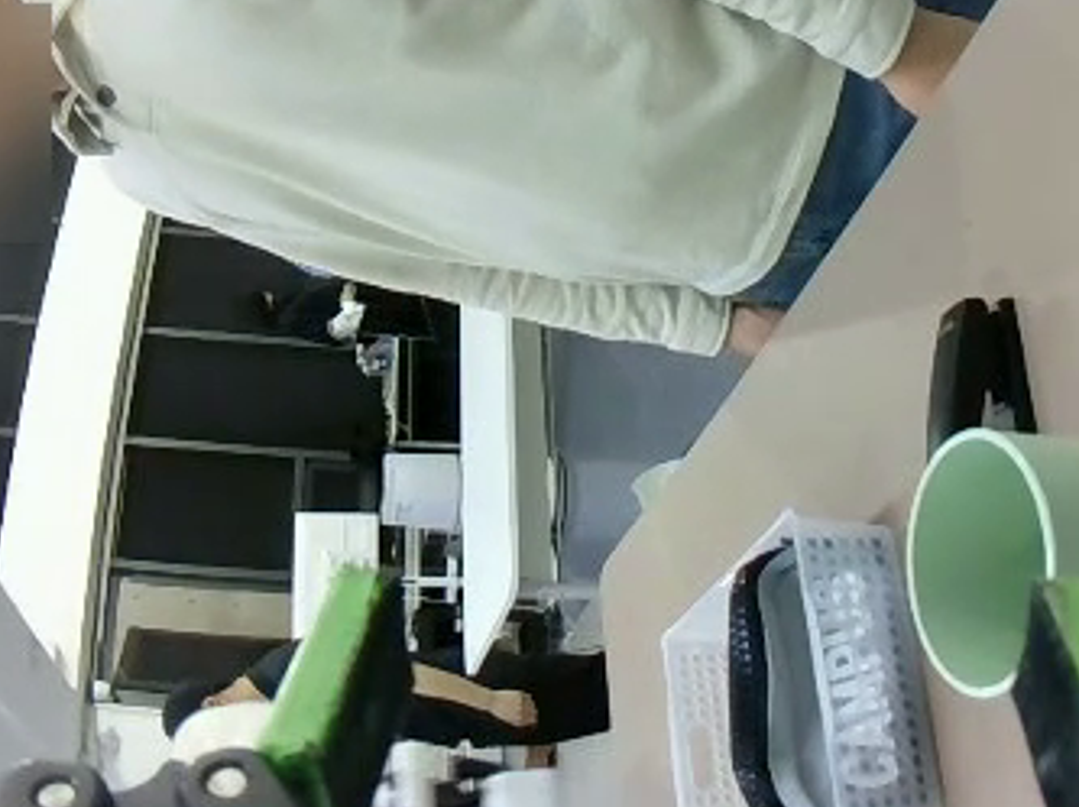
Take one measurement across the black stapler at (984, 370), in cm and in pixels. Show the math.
Real span: about 5.1 cm
Opposite edges: (931, 380), (1024, 364)
Span in the image = sqrt((1024 - 931)^2 + (380 - 364)^2) = 94 px
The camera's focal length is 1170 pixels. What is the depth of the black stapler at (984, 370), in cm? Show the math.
Distance = focal length * real span / span in the image = 1170 * 5.1 / 94 = 63.5 cm
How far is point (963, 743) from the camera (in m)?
0.618
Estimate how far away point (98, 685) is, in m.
5.071
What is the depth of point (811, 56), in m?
0.891
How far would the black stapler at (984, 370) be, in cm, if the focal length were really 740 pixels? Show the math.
Distance = focal length * real span / span in the image = 740 * 5.1 / 94 = 40.1 cm
